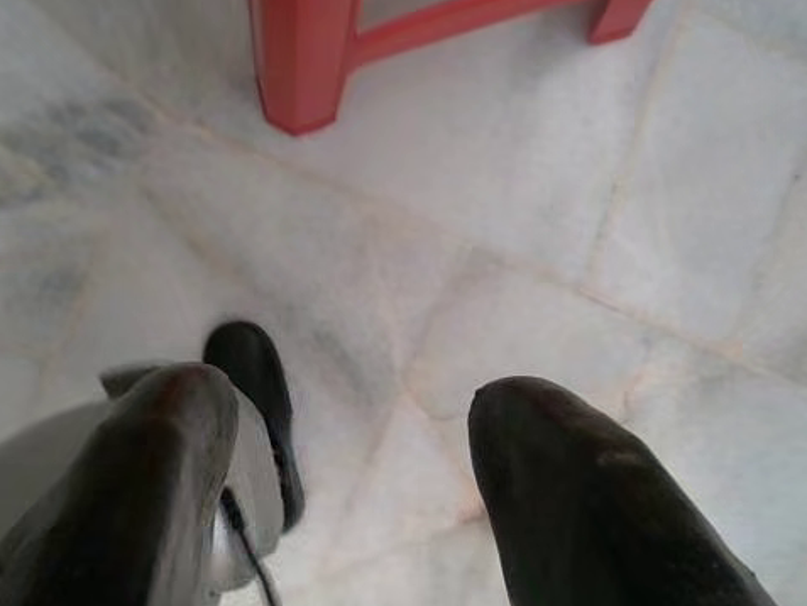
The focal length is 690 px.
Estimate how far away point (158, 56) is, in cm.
60.6
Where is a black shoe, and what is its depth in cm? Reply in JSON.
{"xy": [239, 347], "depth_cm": 61.4}
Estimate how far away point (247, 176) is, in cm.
61.4
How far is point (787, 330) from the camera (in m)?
0.621
